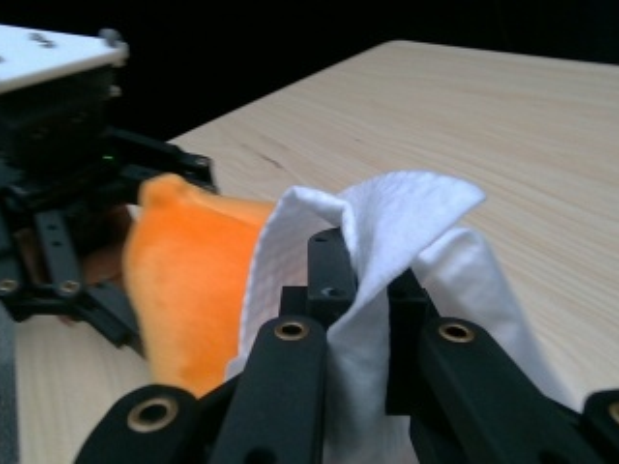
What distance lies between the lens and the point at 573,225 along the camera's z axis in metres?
0.27

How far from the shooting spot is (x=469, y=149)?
1.214 ft

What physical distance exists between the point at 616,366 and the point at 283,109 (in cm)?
45.1

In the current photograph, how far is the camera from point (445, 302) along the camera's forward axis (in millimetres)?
93

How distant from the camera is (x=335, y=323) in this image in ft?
0.24

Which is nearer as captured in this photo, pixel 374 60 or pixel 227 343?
pixel 227 343

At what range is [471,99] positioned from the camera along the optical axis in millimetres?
447

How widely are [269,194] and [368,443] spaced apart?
1.064 ft

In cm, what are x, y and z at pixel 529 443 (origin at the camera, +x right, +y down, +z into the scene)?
(2.5, 2.4, 4.7)

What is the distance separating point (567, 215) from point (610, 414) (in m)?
0.27

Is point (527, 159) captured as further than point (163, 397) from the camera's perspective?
Yes

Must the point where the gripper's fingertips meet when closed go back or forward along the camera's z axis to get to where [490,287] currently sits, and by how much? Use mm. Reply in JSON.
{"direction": "back", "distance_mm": 19}

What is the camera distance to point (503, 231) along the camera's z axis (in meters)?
0.28

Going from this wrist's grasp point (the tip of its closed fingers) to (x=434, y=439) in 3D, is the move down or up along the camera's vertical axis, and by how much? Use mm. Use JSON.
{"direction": "down", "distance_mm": 27}

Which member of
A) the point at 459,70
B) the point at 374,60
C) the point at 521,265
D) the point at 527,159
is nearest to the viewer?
the point at 521,265

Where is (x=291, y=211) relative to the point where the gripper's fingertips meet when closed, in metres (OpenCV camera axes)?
(-0.013, -0.012, 0.000)

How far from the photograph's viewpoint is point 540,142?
0.35m

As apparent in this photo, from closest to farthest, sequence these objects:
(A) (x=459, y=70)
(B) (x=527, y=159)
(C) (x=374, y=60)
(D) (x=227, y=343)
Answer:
(D) (x=227, y=343) < (B) (x=527, y=159) < (A) (x=459, y=70) < (C) (x=374, y=60)

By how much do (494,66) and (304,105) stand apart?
0.761ft

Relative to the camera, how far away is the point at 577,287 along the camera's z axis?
0.769 feet

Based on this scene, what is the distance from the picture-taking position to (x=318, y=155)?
424mm

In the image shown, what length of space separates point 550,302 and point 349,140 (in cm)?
26.2

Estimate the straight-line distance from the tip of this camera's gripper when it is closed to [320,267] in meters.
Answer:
0.03

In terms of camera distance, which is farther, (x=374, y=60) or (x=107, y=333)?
(x=374, y=60)

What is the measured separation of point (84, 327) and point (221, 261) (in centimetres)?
23.0

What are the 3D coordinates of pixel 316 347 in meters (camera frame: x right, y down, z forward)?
(0.001, 0.018, 0.065)

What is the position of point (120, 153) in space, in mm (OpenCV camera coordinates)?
(-96, -40, 214)
